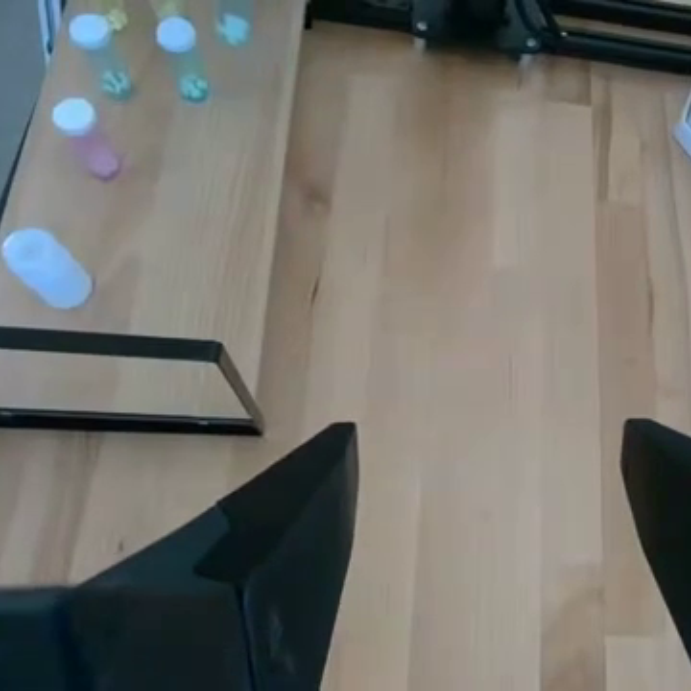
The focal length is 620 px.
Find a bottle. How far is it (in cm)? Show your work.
Position in the image: (73, 112)
Opposite edges: (62, 100), (116, 174)
Size in the image = √((116 - 62)² + (174 - 100)²) = 92 px
True size ≈ 6.4 cm
Depth = focal length · true size / size in the image = 620 · 6.4 / 92 = 43.1 cm
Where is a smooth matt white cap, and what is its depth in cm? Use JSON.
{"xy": [89, 29], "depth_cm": 44.0}
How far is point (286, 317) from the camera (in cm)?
50.1
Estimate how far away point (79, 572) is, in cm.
41.9
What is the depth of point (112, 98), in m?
0.495
